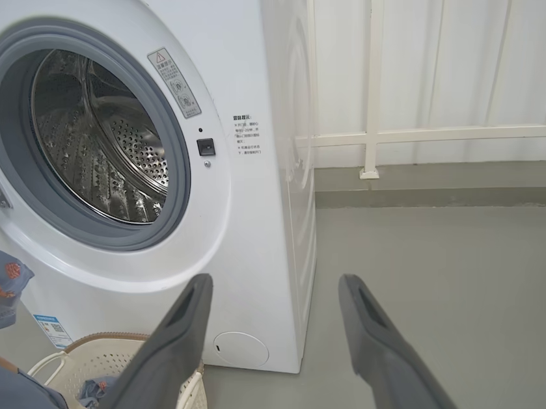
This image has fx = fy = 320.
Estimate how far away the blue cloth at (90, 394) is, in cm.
54.2
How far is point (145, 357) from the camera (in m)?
0.071
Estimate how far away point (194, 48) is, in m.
0.331
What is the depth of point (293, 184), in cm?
48.0
